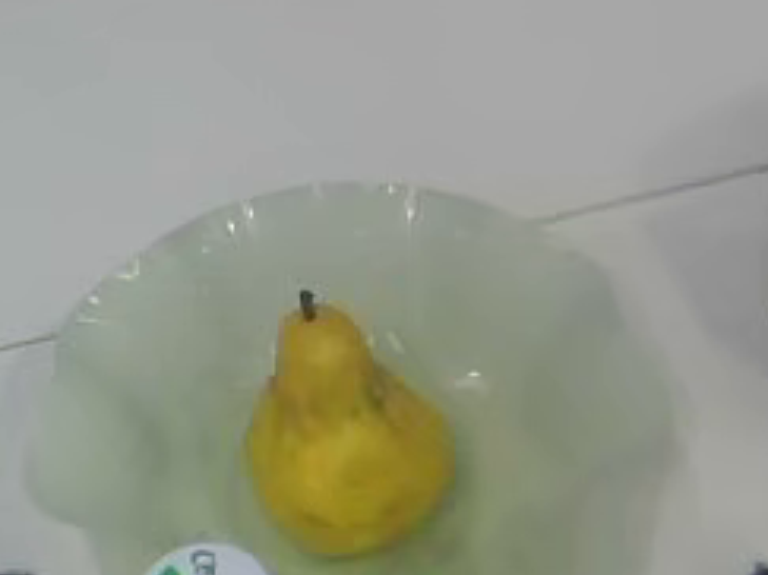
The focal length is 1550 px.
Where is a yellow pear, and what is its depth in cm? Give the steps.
Location: (346, 443)
Edge pixels: (271, 376), (415, 531)
Apparent size = √((415 − 271)² + (531 − 376)²) = 212 px
Physical size ≈ 7.2 cm
Depth = focal length × physical size ÷ apparent size = 1550 × 7.2 ÷ 212 = 52.6 cm
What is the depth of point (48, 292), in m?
0.651
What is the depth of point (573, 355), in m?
0.565
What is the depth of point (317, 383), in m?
0.511
